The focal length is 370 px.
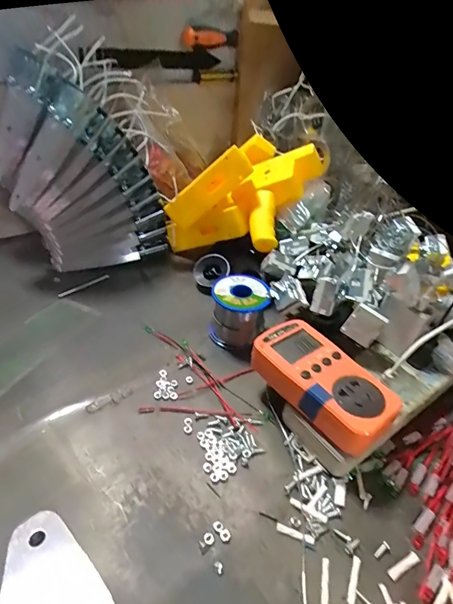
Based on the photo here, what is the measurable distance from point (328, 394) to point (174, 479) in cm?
14.5

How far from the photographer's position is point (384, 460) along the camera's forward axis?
1.064ft

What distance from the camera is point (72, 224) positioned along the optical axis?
475 millimetres

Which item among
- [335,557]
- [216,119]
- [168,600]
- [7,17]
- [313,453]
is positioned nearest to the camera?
[168,600]

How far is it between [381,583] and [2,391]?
35.3 cm

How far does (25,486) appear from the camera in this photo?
28.1 centimetres

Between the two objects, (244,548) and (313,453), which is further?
(313,453)

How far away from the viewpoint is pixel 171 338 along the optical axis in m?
0.43

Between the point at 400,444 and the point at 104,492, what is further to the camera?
the point at 400,444

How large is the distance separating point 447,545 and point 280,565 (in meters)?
0.13

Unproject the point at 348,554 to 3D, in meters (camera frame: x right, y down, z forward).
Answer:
(0.089, 0.184, 0.270)

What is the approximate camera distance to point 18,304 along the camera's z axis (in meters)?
0.45

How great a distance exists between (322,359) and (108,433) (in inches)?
7.92

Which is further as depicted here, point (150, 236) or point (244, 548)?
point (150, 236)

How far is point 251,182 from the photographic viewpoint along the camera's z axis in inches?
21.05

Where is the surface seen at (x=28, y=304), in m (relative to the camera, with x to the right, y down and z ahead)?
(-0.240, 0.003, 0.451)

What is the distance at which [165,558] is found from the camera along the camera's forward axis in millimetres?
261

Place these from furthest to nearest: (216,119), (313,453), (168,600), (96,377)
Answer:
(216,119) > (96,377) > (313,453) > (168,600)

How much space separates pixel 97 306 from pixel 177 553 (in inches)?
11.75

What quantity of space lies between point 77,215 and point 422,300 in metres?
0.41

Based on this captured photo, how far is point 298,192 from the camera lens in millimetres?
540

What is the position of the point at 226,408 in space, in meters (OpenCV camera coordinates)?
(0.000, 0.104, 0.364)

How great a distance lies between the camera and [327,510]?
292mm
